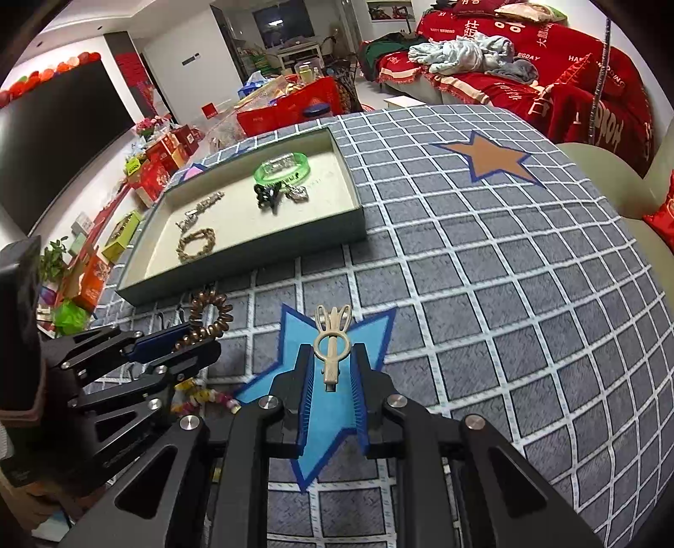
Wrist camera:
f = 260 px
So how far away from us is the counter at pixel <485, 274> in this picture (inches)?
7.0
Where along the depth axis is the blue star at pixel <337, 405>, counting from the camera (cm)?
15.4
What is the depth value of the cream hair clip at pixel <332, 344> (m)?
0.131
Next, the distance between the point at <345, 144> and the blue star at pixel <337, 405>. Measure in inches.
13.7
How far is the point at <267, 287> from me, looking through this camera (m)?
0.221
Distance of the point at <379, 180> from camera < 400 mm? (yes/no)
Yes.
